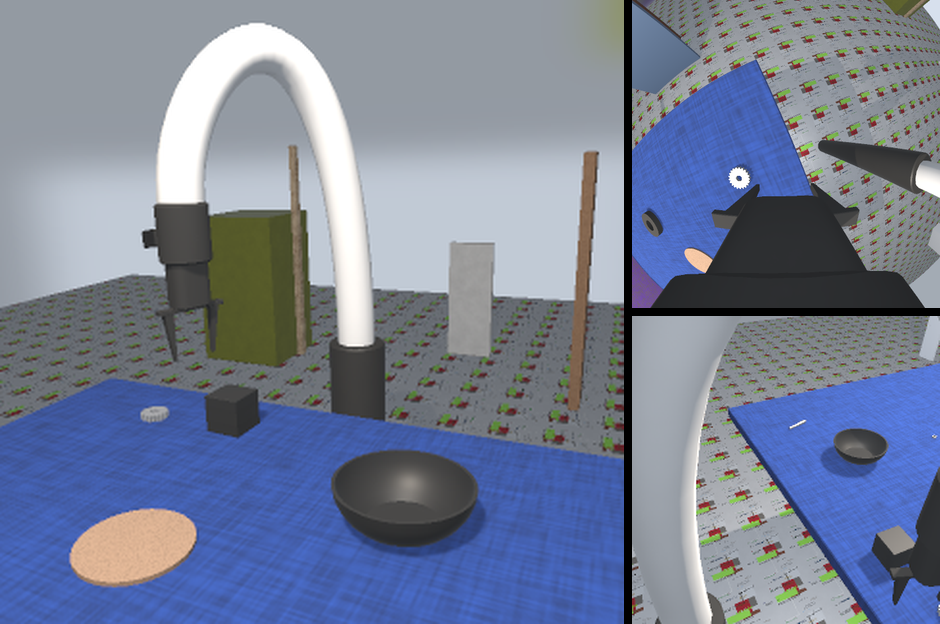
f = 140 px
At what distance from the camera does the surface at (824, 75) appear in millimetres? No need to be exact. 935 millimeters
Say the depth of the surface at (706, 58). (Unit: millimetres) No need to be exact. 891 millimeters
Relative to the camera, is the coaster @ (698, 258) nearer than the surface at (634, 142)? yes
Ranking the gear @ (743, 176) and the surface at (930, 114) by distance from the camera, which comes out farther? the surface at (930, 114)
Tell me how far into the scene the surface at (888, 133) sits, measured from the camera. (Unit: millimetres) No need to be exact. 993 millimeters
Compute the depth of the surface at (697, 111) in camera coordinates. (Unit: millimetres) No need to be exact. 192 millimeters
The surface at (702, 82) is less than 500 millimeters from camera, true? no
